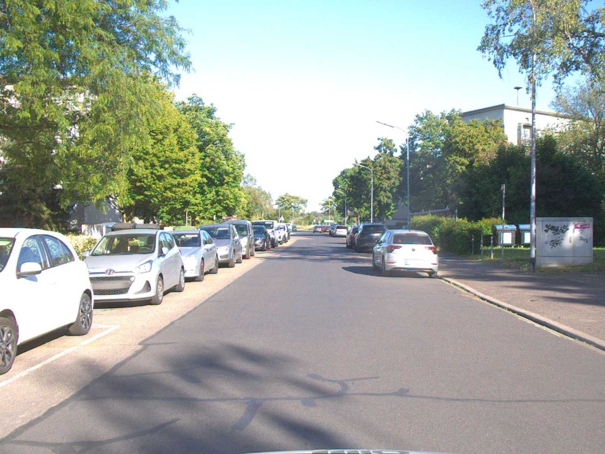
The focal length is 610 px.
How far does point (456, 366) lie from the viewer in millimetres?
6810

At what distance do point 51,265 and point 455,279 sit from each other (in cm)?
1258

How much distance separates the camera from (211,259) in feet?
62.5

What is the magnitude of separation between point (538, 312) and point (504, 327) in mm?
1946

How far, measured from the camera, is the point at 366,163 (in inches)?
3099

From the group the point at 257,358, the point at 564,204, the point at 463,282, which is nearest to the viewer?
the point at 257,358

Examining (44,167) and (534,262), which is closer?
(534,262)

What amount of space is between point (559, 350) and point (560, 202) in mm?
32933

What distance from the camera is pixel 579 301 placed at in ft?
40.6

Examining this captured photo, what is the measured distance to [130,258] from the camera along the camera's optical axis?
1237 cm

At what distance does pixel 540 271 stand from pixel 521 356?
40.7 feet

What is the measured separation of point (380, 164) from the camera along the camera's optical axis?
259 ft

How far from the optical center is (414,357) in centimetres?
714

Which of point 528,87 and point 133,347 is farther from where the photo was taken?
point 528,87

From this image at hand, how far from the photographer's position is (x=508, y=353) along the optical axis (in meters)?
7.53

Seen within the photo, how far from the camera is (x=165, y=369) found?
6755 millimetres

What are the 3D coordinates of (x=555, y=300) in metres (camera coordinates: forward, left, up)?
(12.65, -5.33, -1.47)

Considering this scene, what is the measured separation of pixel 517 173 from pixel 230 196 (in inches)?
859

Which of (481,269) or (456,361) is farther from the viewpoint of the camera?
(481,269)

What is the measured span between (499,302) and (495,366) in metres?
6.67

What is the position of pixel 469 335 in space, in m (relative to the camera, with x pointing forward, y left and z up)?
(8.69, -2.39, -1.49)

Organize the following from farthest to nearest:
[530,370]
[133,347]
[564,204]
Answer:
[564,204], [133,347], [530,370]

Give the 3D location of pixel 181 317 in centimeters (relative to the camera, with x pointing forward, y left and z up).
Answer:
(1061, 208, -149)
